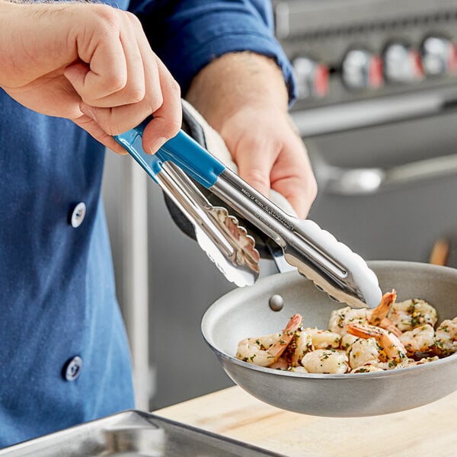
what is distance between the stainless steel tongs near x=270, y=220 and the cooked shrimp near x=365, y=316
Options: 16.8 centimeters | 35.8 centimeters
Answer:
16.8 centimeters
